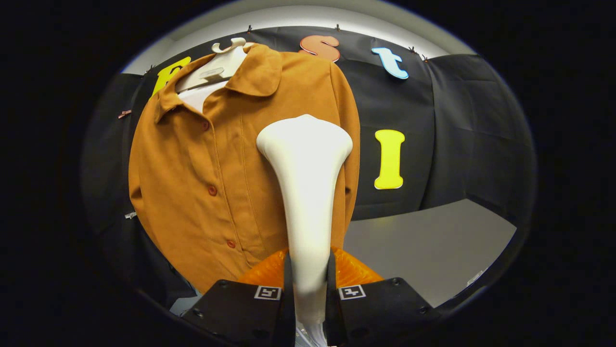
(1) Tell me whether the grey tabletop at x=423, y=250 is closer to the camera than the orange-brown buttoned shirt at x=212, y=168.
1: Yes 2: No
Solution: 2: No
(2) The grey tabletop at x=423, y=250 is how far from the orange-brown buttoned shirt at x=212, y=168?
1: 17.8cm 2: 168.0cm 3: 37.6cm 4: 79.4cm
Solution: 3: 37.6cm
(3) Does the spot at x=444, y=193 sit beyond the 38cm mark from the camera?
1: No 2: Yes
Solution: 2: Yes
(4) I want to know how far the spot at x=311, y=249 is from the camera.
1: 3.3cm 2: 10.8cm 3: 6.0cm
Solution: 2: 10.8cm
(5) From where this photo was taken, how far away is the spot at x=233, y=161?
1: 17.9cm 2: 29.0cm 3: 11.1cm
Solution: 1: 17.9cm
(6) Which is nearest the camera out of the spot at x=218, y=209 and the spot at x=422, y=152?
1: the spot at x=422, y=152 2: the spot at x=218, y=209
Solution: 2: the spot at x=218, y=209
